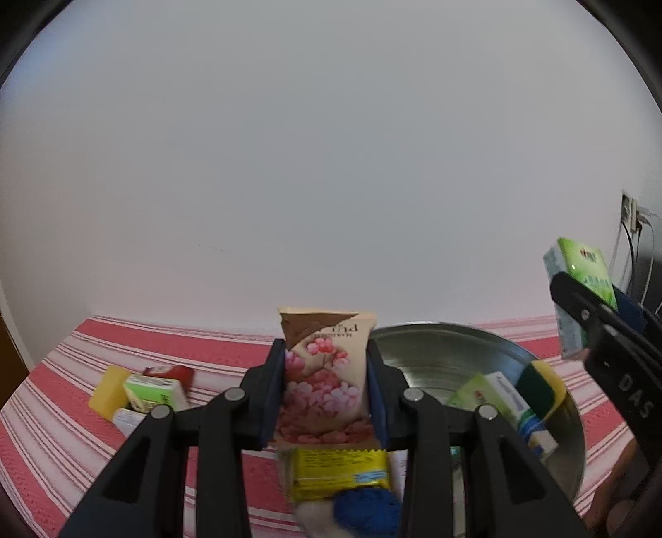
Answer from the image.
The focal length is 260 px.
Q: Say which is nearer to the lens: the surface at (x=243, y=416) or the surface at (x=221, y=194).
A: I'd say the surface at (x=243, y=416).
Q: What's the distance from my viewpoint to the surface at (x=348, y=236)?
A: Maybe 14 in.
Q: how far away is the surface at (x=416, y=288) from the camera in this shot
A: 15 in or so.
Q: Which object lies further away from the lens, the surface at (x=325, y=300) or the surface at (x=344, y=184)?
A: I'd go with the surface at (x=325, y=300).
